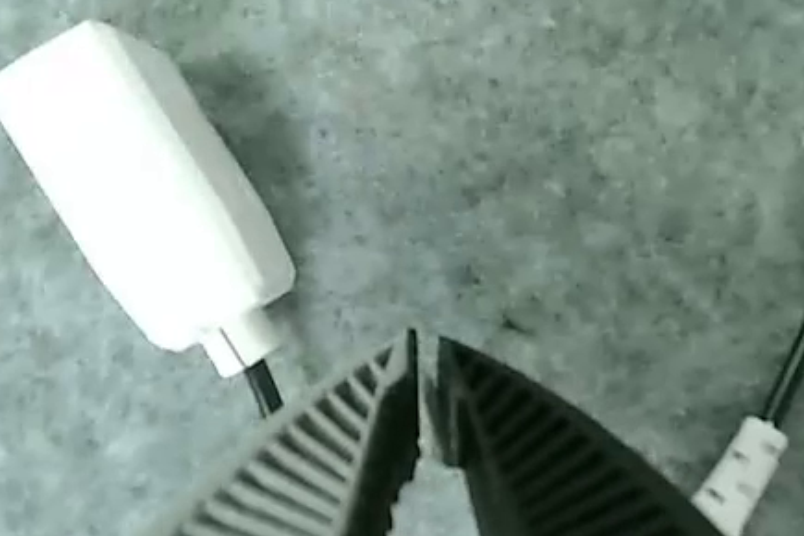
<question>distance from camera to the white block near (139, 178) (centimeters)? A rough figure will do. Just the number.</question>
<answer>12</answer>
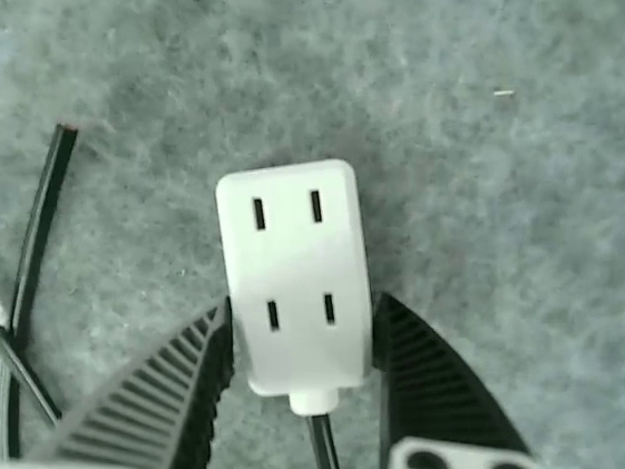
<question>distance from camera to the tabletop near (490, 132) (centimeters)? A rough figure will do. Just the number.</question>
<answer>12</answer>
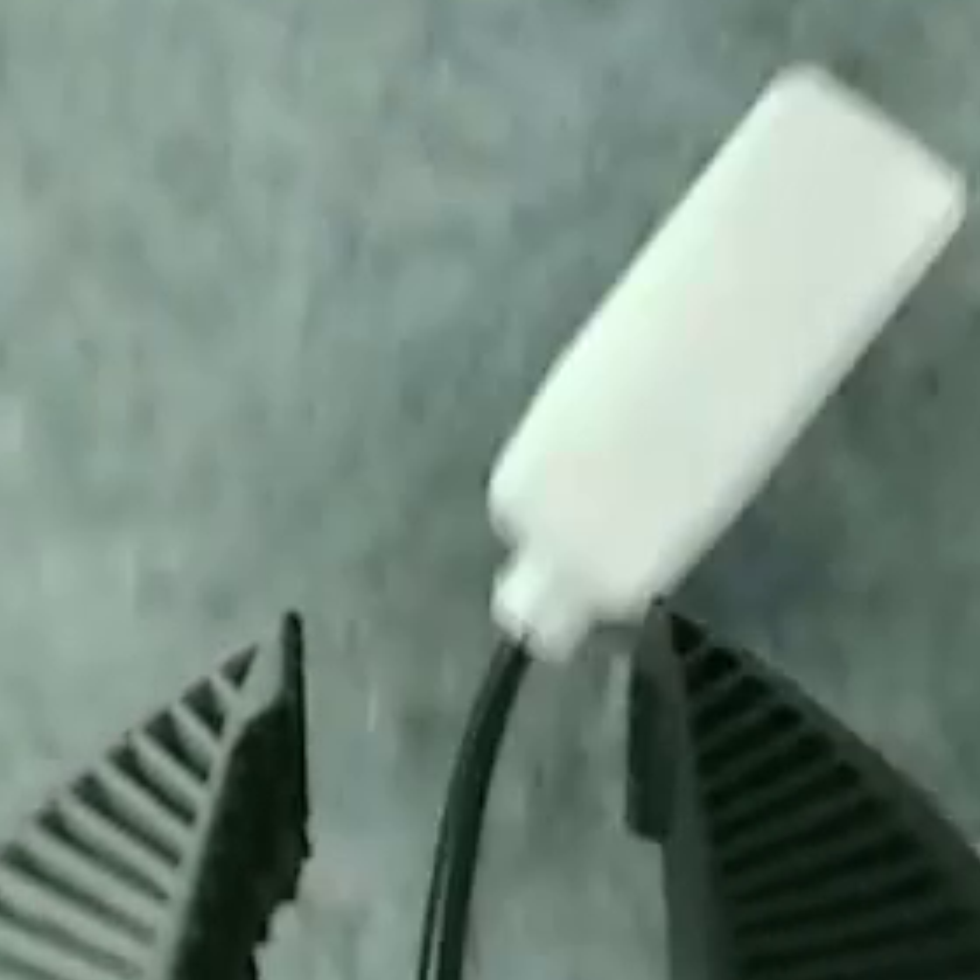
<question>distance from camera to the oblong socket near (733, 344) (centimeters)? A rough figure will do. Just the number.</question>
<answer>14</answer>
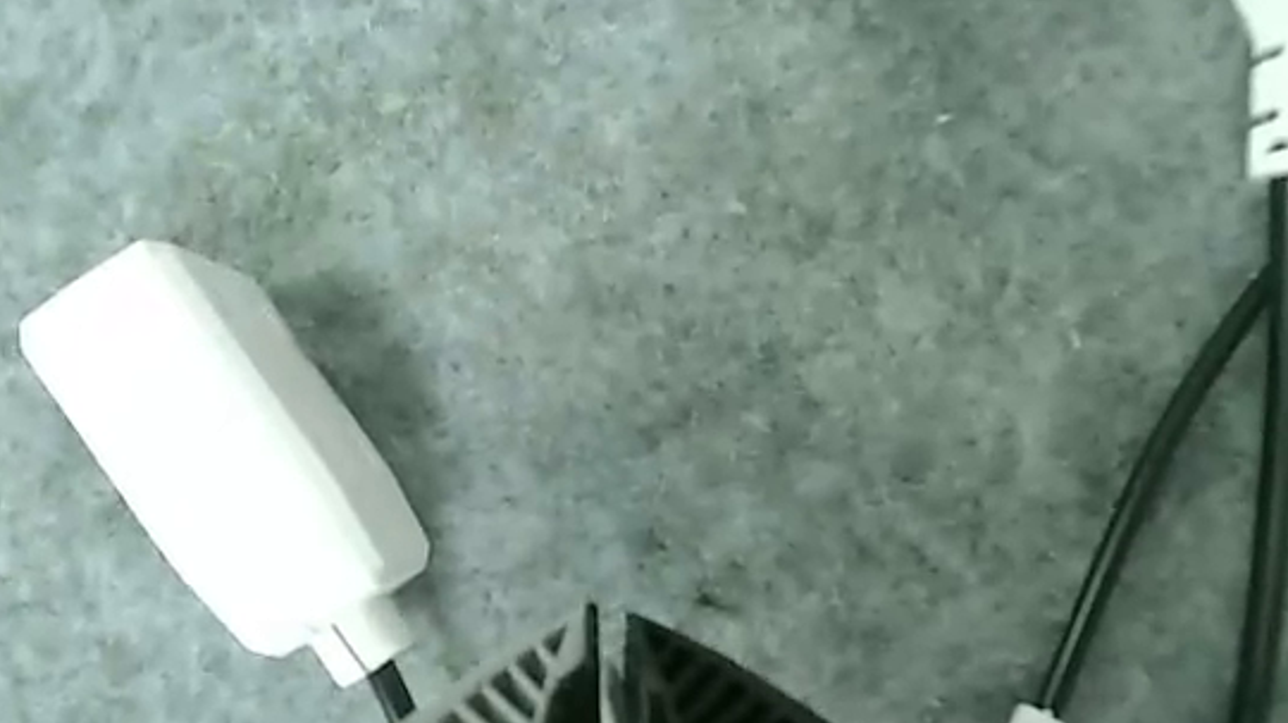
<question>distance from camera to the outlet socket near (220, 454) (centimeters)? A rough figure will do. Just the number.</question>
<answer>13</answer>
